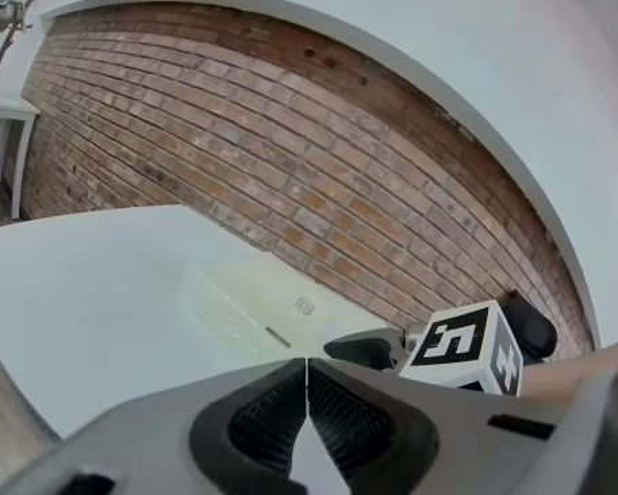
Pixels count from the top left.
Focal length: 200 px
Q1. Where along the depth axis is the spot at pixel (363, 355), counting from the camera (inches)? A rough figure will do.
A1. 9 inches

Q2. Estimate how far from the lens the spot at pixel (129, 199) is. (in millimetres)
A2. 627 millimetres

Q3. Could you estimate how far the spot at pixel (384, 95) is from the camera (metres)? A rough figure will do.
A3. 0.54 metres

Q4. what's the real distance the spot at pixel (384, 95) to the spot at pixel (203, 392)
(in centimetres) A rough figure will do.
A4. 76 centimetres

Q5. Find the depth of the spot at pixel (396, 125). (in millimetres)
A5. 558 millimetres

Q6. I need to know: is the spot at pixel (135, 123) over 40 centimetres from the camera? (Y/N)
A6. Y

